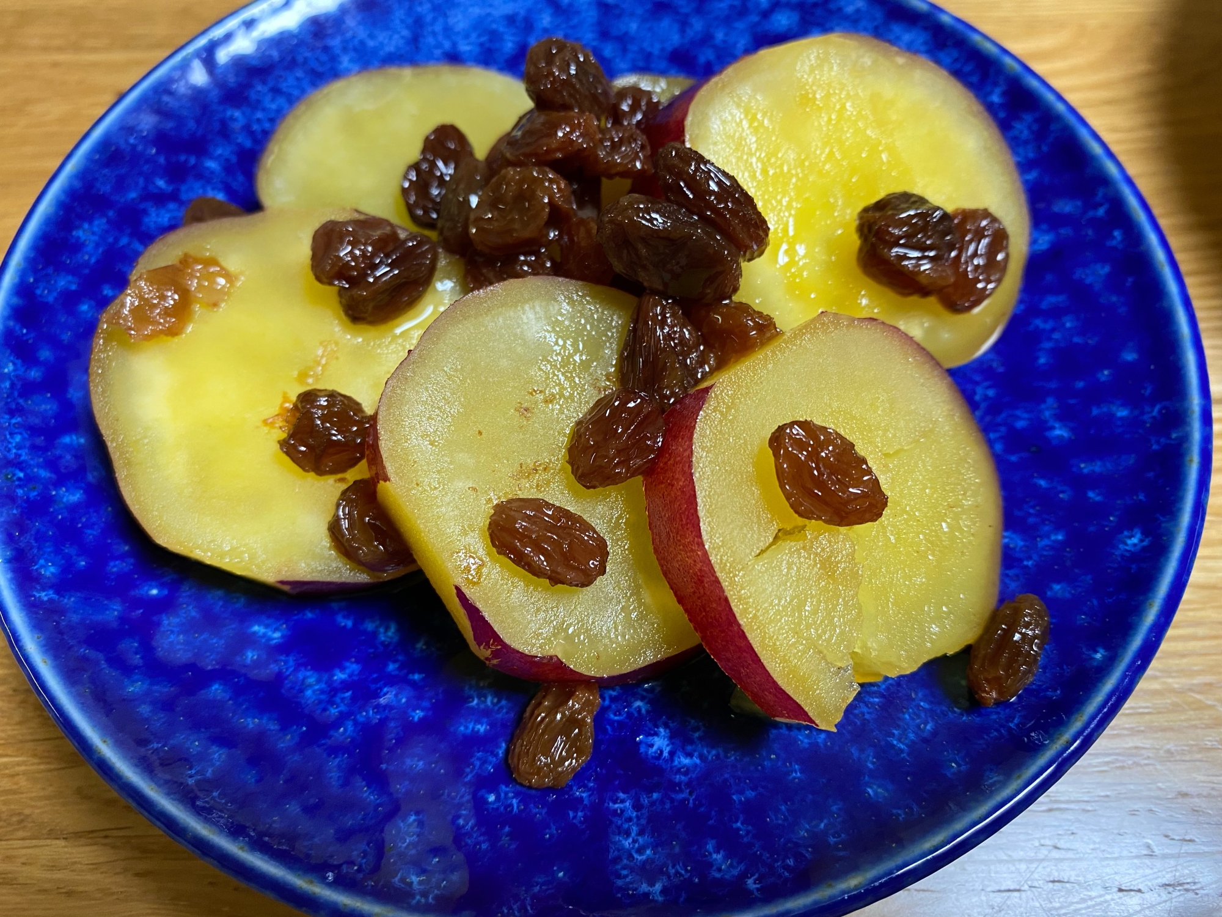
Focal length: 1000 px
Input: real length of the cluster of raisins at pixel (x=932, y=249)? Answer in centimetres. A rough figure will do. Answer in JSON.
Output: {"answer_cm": 2}
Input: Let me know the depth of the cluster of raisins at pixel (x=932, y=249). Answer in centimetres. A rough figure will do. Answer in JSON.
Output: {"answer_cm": 13}
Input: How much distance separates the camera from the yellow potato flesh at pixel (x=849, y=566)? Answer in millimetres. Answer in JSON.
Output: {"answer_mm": 116}
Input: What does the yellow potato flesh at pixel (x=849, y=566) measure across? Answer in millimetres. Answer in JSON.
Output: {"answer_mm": 43}
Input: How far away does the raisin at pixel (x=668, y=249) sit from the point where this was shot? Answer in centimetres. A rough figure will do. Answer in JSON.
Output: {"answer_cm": 12}
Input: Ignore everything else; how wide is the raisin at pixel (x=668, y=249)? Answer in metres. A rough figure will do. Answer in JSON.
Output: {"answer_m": 0.01}
